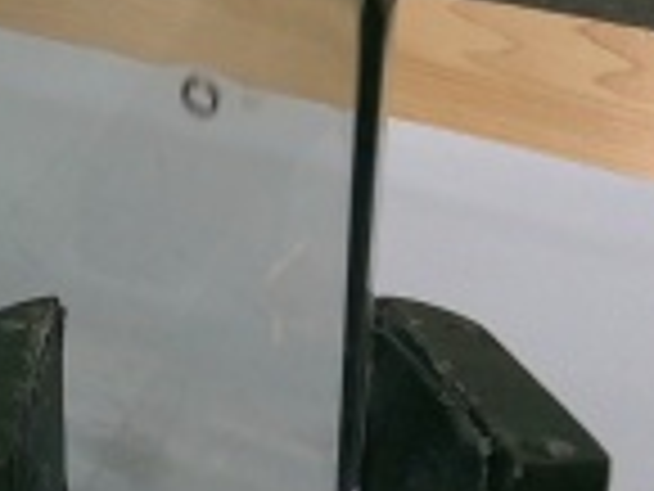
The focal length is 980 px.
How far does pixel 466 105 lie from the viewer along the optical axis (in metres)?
0.322

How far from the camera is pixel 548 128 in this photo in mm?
315

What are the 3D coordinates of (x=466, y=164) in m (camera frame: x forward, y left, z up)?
(0.280, -0.036, 0.021)

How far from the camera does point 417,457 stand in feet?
0.293

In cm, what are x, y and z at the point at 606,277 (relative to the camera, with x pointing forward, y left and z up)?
(25.6, -6.7, -0.9)

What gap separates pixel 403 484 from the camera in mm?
93

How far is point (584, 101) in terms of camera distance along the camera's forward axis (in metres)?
0.322

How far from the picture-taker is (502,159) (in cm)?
28.0

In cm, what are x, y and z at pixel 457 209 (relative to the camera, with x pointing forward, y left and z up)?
(27.1, -3.3, 0.9)

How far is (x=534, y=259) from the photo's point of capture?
0.260m

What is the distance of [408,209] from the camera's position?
0.271 metres

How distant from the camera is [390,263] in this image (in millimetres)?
261
